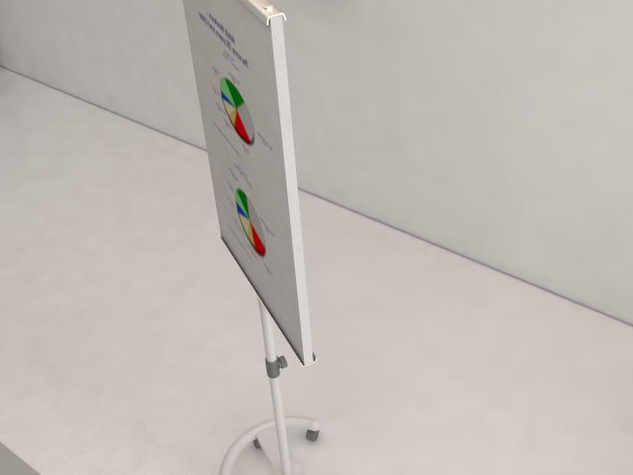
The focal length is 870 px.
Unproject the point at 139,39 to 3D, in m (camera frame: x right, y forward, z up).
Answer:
(-1.05, 5.04, 1.17)

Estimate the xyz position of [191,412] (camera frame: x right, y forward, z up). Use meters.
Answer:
(-0.53, 3.66, -0.74)

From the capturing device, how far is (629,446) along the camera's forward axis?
135 inches

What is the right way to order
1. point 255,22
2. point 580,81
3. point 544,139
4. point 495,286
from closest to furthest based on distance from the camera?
point 255,22
point 580,81
point 544,139
point 495,286

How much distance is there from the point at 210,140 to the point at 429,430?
1.61 meters

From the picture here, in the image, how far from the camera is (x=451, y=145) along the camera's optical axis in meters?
3.99

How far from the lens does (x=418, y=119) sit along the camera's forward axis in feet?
13.2

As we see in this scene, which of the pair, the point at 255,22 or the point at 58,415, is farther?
the point at 58,415

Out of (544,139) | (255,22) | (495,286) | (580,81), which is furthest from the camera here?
(495,286)

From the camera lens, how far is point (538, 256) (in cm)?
404

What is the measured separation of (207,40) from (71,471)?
2006 mm

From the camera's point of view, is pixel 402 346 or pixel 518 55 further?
pixel 402 346

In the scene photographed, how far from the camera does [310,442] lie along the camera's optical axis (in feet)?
11.5

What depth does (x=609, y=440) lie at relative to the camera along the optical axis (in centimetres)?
345

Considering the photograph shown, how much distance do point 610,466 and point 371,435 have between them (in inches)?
35.6

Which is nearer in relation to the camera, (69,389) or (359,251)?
(69,389)

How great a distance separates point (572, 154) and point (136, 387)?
210cm

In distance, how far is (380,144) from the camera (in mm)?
4273

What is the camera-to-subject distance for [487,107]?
3.75 metres

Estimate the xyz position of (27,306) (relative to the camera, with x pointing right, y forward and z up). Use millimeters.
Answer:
(-1430, 4232, -342)

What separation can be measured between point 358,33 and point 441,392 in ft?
5.38

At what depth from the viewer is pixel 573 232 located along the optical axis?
383 cm

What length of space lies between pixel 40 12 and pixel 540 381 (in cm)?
391
